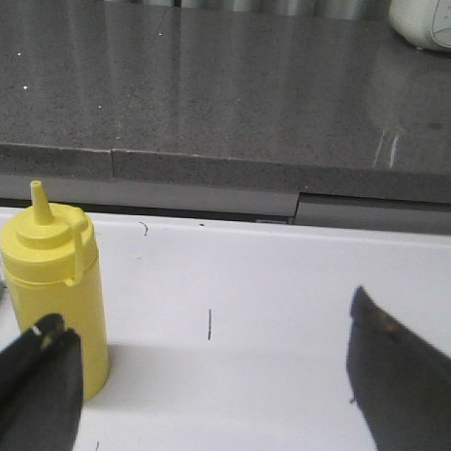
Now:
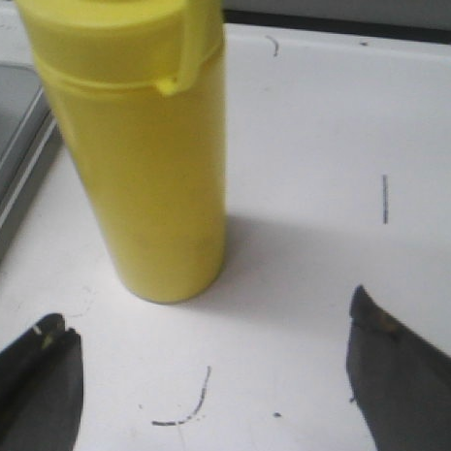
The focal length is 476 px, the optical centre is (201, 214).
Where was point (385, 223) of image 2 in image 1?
[209, 339]
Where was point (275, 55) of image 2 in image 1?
[145, 235]
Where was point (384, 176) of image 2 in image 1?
[210, 309]
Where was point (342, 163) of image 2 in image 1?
[186, 304]
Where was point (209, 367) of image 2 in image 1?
[97, 441]
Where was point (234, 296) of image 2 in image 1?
[116, 396]
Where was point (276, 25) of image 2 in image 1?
[146, 214]
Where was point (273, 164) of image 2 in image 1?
[142, 308]
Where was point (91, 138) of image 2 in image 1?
[30, 306]
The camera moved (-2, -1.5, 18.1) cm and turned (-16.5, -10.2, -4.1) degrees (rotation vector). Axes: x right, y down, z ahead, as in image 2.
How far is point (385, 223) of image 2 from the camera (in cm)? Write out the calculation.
Match in image 1: (209, 339)
Lens distortion: small
With the camera's turn undone = (209, 339) rotated by (16.5, 10.2, 4.1) degrees = (290, 203)
Shift in x = 290 - 385 = -95 px
Pixels from centre = 290 - 201 = 89 px
Depth = (focal length × move right - pixels from centre × move ahead) / shift = (476 × (-2) - 89 × 18.1) / (-95) = (-952 - 1610.9) / (-95) = -2562.9 / (-95) = 27.0 cm
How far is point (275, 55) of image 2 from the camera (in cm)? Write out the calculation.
Match in image 1: (145, 235)
Lens distortion: small
With the camera's turn undone = (145, 235) rotated by (16.5, 10.2, 4.1) degrees = (234, 94)
Shift in x = 234 - 275 = -41 px
Pixels from centre = 234 - 201 = 33 px
Depth = (focal length × move right - pixels from centre × move ahead) / shift = (476 × (-2) - 33 × 18.1) / (-41) = (-952 - 597.3) / (-41) = -1549.3 / (-41) = 37.8 cm
